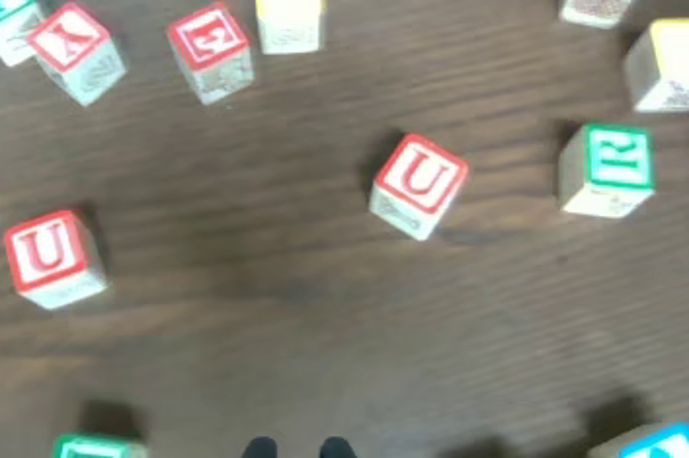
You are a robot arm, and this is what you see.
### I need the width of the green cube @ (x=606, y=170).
1.5 in or so.

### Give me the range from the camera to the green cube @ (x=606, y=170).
The depth is 10.5 in.

